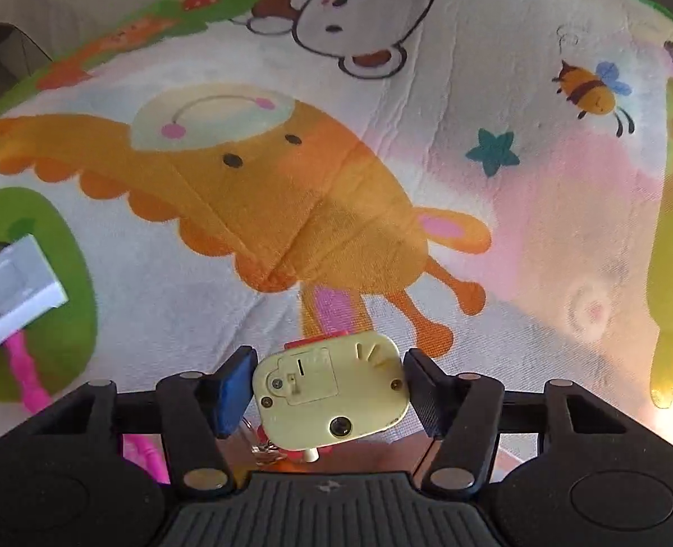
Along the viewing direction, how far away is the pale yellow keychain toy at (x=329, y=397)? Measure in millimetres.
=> 121 mm
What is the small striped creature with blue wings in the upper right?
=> A printed cartoon bee
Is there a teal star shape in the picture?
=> Yes, there is a teal star printed on the fabric.
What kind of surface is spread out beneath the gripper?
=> A cartoon-printed fabric mat
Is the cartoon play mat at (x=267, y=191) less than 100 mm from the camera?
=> no
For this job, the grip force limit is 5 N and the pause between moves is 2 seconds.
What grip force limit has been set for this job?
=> The grip force limit is 5 N.
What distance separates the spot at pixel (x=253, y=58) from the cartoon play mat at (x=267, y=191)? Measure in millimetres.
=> 224 mm
